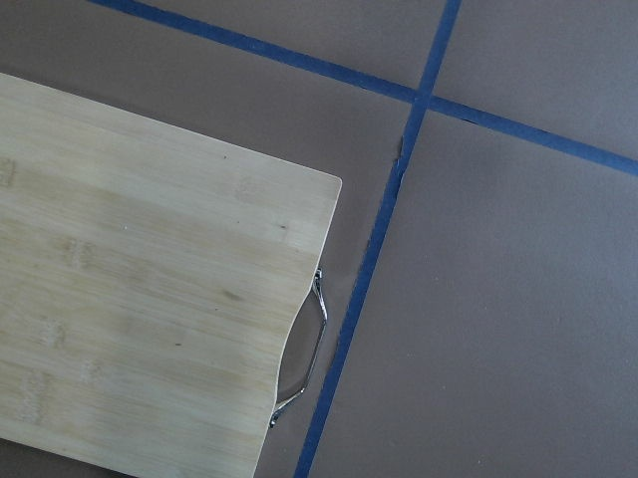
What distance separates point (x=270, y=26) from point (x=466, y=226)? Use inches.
7.8 inches
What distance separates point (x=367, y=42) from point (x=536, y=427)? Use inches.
12.0 inches
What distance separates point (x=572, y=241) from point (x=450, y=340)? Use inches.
4.5 inches
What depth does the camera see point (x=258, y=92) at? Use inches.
12.7 inches
